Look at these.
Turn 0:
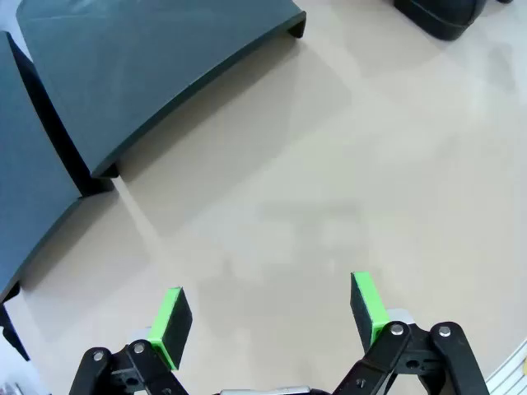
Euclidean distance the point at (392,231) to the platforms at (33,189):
0.314 m
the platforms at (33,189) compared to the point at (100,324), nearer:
the platforms at (33,189)
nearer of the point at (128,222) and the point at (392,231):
the point at (392,231)
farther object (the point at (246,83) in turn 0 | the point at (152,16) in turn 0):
the point at (246,83) in turn 0
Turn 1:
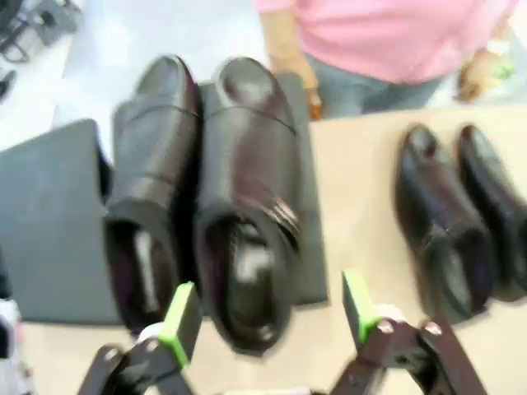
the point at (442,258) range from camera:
0.279 m
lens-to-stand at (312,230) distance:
0.291 m
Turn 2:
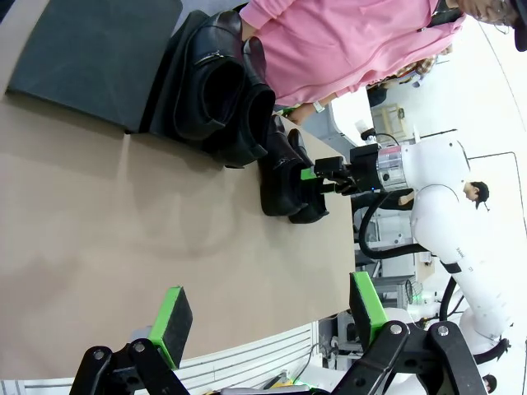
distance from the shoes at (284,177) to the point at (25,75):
0.545 m
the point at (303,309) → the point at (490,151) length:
4.115 m
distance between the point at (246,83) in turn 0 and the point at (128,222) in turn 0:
0.174 m
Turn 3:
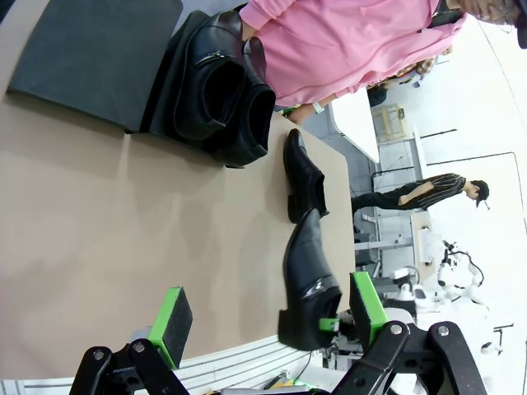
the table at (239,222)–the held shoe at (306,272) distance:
0.206 m
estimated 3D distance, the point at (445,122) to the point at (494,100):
0.894 m
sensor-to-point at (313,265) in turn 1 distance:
0.293 m
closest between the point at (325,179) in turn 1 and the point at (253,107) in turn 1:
the point at (253,107) in turn 1
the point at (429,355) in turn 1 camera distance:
0.081 m
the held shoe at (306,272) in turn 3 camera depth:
0.499 m
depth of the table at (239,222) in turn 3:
0.643 m
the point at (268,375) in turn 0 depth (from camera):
0.235 m
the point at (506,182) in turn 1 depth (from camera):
0.304 m
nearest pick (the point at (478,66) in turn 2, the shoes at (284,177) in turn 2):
the shoes at (284,177) in turn 2
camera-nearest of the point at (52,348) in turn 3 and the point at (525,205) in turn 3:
the point at (52,348) in turn 3
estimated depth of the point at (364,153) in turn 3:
1.467 m
